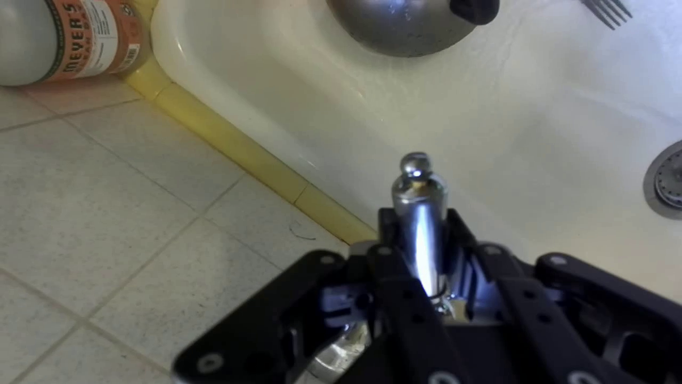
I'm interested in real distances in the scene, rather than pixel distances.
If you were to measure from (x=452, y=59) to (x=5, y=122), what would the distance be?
0.418 metres

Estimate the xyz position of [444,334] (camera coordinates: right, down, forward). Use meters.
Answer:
(0.021, 0.029, 0.081)

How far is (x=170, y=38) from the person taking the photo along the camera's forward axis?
0.341 m

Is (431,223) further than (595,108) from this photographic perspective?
No

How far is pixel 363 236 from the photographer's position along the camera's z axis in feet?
1.240

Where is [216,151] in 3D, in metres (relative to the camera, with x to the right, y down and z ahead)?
(-0.113, -0.037, 0.347)

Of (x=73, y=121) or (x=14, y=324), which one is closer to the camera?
(x=14, y=324)

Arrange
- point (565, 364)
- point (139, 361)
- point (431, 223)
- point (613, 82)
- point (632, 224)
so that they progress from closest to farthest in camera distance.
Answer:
point (565, 364), point (431, 223), point (139, 361), point (613, 82), point (632, 224)

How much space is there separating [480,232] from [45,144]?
1.566 ft

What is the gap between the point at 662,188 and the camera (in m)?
0.496

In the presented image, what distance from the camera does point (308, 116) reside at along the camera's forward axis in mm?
452

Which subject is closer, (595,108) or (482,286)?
(482,286)

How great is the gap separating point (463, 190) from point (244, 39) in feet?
1.065

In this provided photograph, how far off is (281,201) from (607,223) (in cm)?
43.6

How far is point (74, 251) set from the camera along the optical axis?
190 millimetres

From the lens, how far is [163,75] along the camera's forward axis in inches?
13.64

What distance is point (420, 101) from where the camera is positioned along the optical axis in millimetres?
483

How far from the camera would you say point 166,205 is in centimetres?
25.6

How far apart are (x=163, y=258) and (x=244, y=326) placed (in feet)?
0.497

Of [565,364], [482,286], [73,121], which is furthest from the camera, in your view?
[73,121]

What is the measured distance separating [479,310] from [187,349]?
0.268 ft

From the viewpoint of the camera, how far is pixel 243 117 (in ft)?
1.177

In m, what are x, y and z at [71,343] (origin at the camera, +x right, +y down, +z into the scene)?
(-0.112, 0.061, 0.160)
